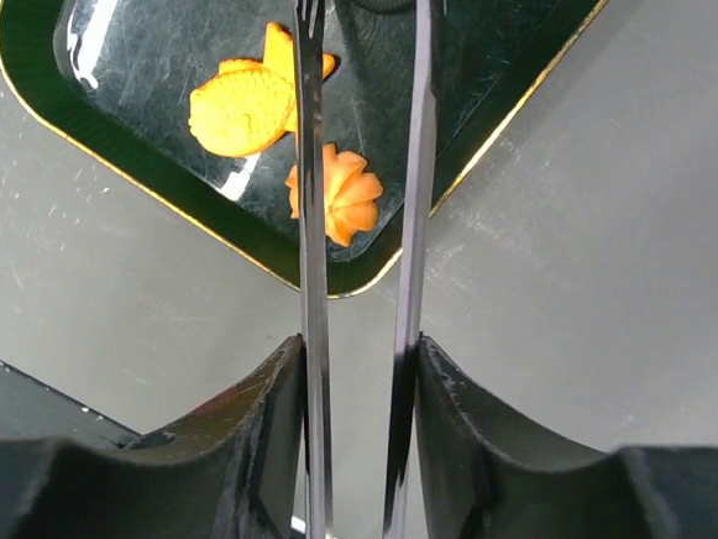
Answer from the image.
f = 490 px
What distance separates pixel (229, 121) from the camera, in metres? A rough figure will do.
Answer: ~0.20 m.
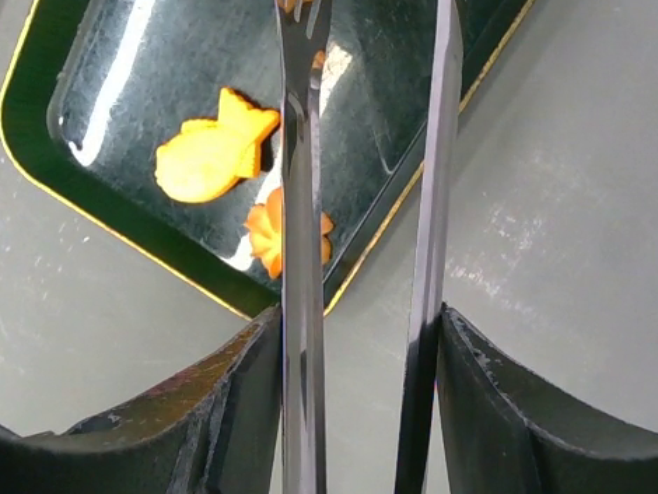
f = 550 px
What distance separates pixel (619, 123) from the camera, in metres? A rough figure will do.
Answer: ~0.23 m.
